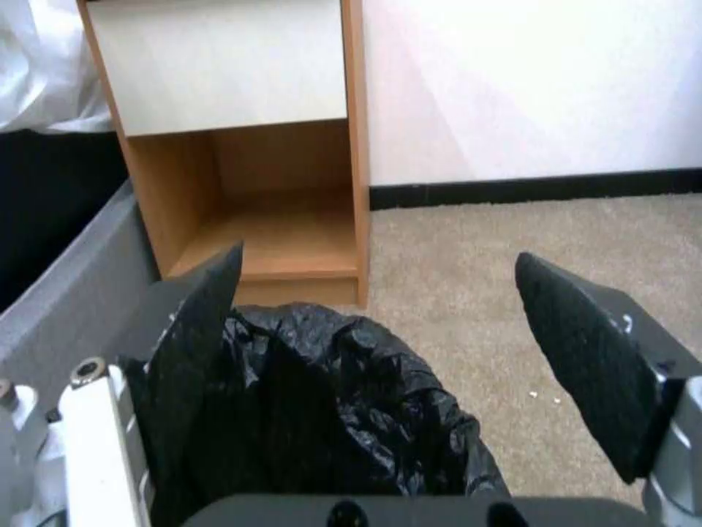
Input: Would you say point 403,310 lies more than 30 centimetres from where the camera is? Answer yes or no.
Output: yes
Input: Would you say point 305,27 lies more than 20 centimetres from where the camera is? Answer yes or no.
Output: yes
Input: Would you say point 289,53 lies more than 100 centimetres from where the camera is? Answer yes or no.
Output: no
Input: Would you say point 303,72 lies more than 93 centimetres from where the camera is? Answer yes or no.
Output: no
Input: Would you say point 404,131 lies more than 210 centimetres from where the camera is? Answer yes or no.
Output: no
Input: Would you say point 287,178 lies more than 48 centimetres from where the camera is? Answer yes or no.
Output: yes
